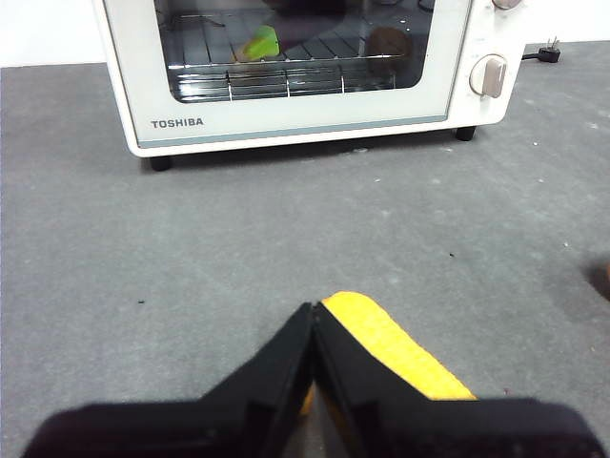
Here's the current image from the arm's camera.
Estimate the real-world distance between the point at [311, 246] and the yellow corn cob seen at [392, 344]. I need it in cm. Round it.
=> 13 cm
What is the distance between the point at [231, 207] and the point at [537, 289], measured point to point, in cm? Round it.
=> 24 cm
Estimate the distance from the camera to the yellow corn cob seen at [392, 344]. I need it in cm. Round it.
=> 21 cm
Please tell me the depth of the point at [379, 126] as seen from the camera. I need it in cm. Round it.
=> 42 cm
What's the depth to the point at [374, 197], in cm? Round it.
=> 38 cm
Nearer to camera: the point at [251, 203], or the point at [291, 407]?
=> The point at [291, 407]
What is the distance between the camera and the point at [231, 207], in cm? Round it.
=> 36 cm
